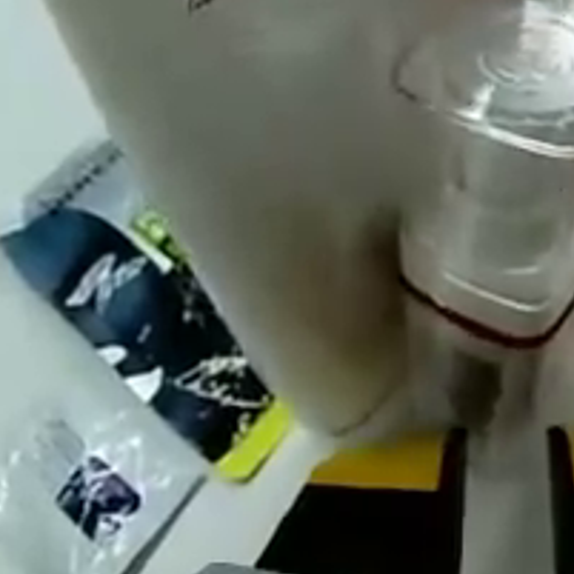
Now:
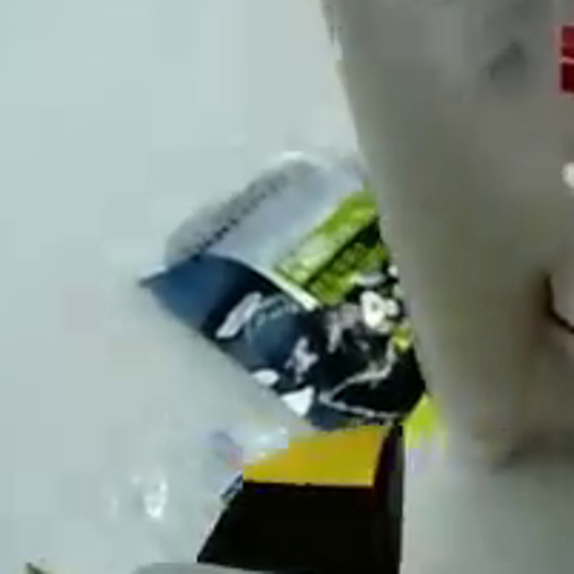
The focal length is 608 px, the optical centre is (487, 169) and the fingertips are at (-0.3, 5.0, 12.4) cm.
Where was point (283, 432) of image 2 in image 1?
[121, 418]
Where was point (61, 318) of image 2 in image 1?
out of view
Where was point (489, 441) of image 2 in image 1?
[350, 434]
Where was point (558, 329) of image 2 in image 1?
[413, 302]
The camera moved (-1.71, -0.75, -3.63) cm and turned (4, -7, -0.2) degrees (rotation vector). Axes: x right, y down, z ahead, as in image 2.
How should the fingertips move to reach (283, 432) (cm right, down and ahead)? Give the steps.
Match in image 1: (121, 418)
Lens distortion: too large to triangulate
Depth by eye ≈ 19.2 cm
Right of the camera ≈ -7.2 cm
Down from the camera ≈ 9.3 cm
Offset = (right, down, depth) − fingertips = (-7.2, 9.3, 19.2) − (-0.3, 5.0, 12.4) = (-6.9, 4.3, 6.8) cm
Would closing now pinch that exact spot? no
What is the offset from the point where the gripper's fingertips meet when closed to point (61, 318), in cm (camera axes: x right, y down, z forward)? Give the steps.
Match in image 1: out of view, so can't triangulate
Depth by eye ≈ 22.4 cm
Right of the camera ≈ -19.8 cm
Down from the camera ≈ 6.9 cm
Offset = (right, down, depth) − fingertips = (-19.8, 6.9, 22.4) − (-0.3, 5.0, 12.4) = (-19.5, 1.9, 10.0) cm
Would closing now pinch that exact spot? no
